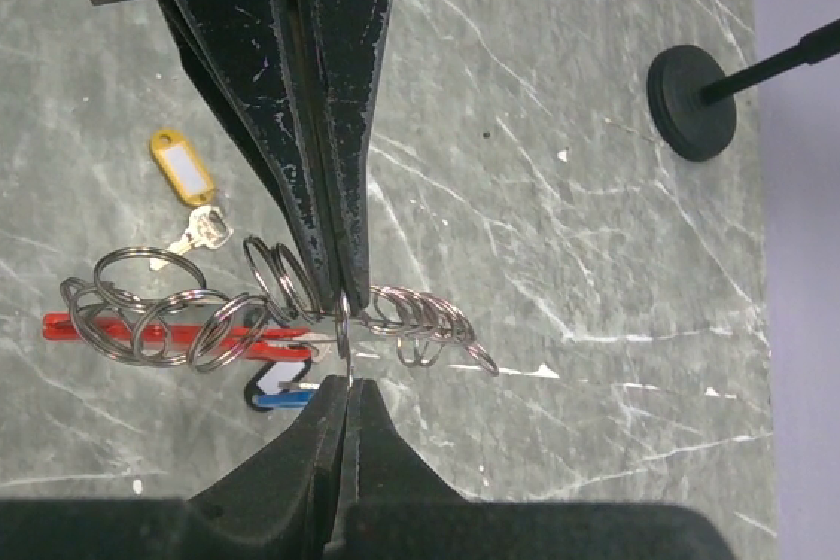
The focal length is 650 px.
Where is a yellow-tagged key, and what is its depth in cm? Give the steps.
Location: (175, 157)
Endpoints: (159, 130), (205, 203)
Span in pixels = √((205 - 159)² + (203 - 130)²) = 86 px
True span ≈ 4.9 cm
Depth = focal length · true span / span in pixels = 650 · 4.9 / 86 = 37.0 cm
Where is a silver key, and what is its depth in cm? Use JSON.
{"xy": [206, 233], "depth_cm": 37.8}
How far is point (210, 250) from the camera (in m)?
0.38
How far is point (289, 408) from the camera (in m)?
0.39
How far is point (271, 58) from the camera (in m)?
0.12
